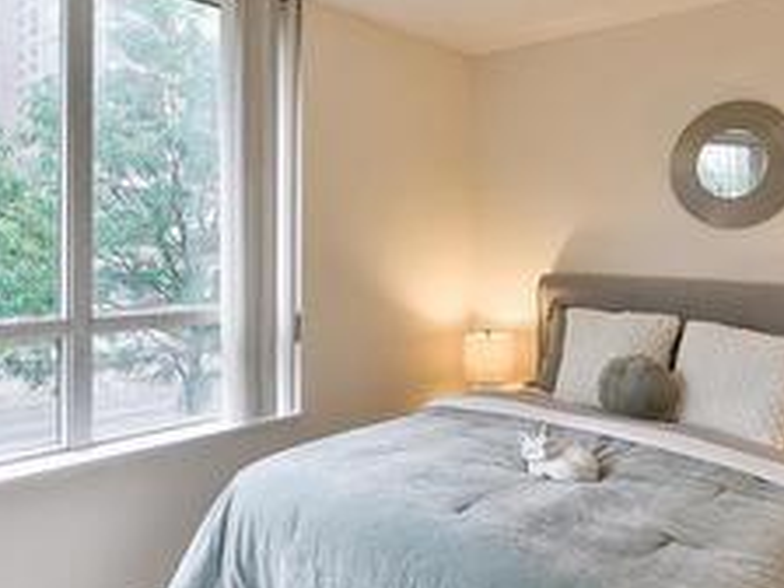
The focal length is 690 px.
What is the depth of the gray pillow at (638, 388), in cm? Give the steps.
Edges: (597, 387), (680, 387)
True size ≈ 31.1 cm
Apparent size = 680 - 597 = 83 px
Distance = focal length × true size / apparent size = 690 × 31.1 / 83 = 258.5 cm
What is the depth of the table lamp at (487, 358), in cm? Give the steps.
Edges: (491, 327), (491, 389)
True size ≈ 31.6 cm
Apparent size = 389 - 327 = 62 px
Distance = focal length × true size / apparent size = 690 × 31.6 / 62 = 351.7 cm
